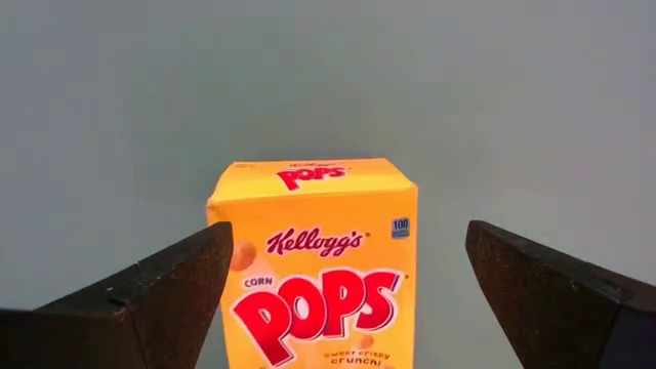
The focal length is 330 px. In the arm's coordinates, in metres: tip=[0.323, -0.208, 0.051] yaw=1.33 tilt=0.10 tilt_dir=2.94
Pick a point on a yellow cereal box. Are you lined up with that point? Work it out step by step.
Yellow cereal box: pixel (318, 298)
Where the gripper would land: (360, 242)
Offset right in the picture ≈ -0.013 m
Offset up in the picture ≈ -0.021 m
Picture right, in the arm's axes = (cos(yaw), sin(yaw)) = (cos(1.33), sin(1.33)) = (0.238, 0.971)
Picture up, in the arm's axes = (-sin(yaw), cos(yaw)) = (-0.971, 0.238)
Move = offset right × picture right + offset up × picture up = -0.013 × (0.238, 0.971) + (-0.021) × (-0.971, 0.238) = (0.017, -0.018) m
Goal = tip + move = (0.323, -0.208) + (0.017, -0.018) = (0.340, -0.226) m
Distance to move = √(0.017² + (-0.018)²) = 0.025 m
Lined up (within 0.02 m)? 0.025 ≥ 0.02, so no
